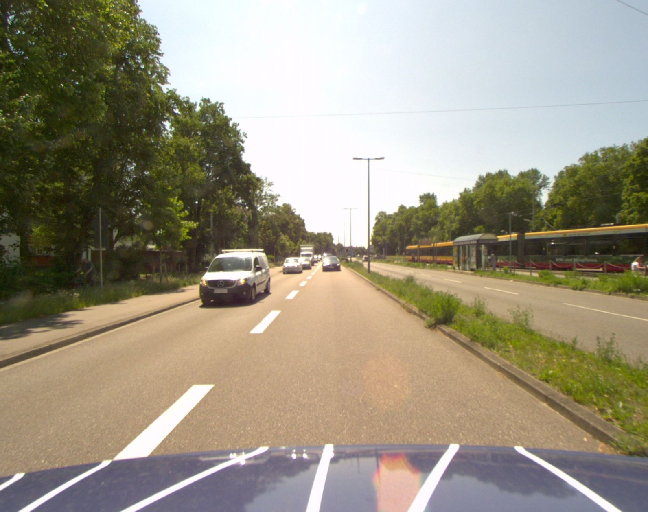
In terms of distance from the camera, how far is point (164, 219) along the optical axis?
1819cm

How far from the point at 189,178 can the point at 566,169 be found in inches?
3206

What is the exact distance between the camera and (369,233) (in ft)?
89.9

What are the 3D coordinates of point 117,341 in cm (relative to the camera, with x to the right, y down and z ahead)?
(-439, 182, 791)

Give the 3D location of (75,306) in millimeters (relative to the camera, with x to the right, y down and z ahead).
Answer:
(-7558, 1542, 11348)

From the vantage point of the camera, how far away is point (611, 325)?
8555mm

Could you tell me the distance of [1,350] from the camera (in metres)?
6.81

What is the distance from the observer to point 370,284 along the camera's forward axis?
19.6 meters

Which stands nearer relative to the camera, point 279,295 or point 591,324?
point 591,324

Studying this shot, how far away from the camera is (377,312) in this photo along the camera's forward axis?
34.1 feet

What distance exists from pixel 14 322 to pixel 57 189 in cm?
1346

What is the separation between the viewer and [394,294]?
521 inches

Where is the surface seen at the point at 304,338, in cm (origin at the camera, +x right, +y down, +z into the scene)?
(-39, 170, 758)

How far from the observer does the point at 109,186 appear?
2078cm

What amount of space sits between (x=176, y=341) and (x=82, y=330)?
2.66 m

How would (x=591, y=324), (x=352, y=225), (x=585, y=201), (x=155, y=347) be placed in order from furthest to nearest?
(x=585, y=201)
(x=352, y=225)
(x=591, y=324)
(x=155, y=347)

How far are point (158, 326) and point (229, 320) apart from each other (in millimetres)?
1750

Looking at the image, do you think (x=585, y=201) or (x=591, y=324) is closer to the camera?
(x=591, y=324)

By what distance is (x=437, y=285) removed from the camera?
1910 centimetres

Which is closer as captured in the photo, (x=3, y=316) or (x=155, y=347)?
(x=155, y=347)

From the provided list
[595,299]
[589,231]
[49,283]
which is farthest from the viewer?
[589,231]

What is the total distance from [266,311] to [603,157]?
89.5m

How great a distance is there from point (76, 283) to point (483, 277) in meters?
23.8
